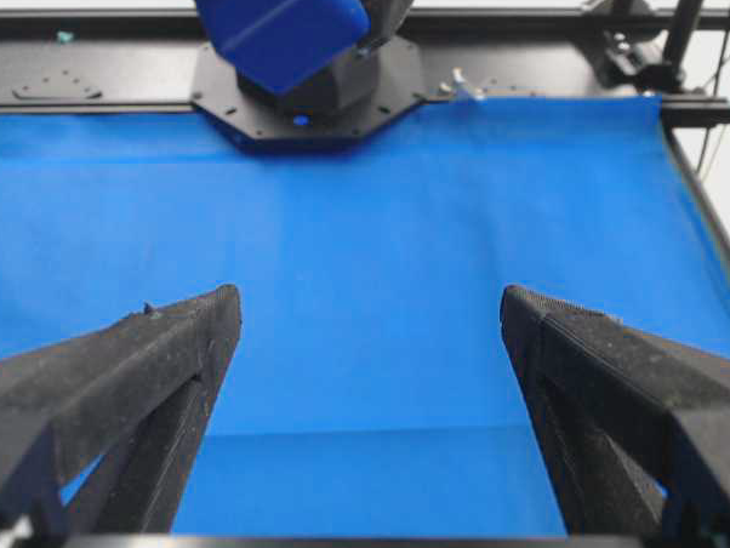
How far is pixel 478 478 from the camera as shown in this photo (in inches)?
17.49

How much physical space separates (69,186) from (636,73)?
52.6cm

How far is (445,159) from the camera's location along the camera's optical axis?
644 mm

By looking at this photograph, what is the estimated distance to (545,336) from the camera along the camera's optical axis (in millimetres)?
131

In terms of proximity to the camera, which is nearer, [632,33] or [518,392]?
[518,392]

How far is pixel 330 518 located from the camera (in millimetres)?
425

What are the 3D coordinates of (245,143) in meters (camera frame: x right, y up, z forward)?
(-0.099, 0.108, 0.639)

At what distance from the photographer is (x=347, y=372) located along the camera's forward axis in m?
0.494

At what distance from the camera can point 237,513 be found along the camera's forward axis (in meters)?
0.425

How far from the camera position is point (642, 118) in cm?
67.0

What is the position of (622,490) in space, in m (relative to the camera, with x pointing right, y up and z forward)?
(0.040, -0.033, 0.118)

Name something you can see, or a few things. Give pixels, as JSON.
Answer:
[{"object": "block", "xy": [287, 27]}]

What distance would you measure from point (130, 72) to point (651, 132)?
48.1cm

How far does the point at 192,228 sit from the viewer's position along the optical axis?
1.908 feet

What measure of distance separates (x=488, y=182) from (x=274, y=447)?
29.0 cm

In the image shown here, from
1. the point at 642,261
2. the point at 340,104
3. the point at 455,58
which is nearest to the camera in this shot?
the point at 642,261

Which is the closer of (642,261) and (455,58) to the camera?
(642,261)

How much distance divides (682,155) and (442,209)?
220 millimetres
